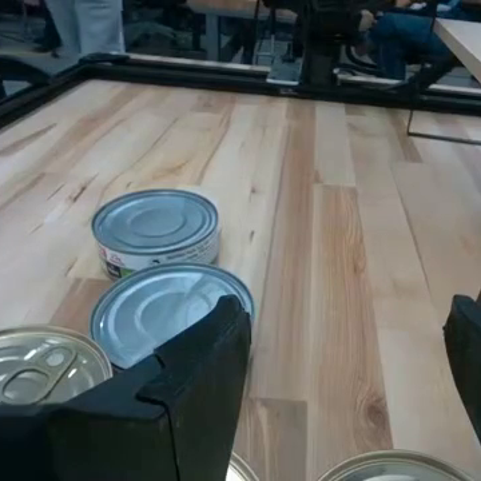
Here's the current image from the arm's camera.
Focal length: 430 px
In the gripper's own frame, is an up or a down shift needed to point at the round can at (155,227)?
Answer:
down
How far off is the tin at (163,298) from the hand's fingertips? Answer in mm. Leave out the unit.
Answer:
223
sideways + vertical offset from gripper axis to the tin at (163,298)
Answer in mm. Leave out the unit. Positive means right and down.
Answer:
-110, 83
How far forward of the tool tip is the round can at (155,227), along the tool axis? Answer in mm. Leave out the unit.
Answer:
270
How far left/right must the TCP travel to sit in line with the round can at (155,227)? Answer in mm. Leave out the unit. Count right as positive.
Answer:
-145
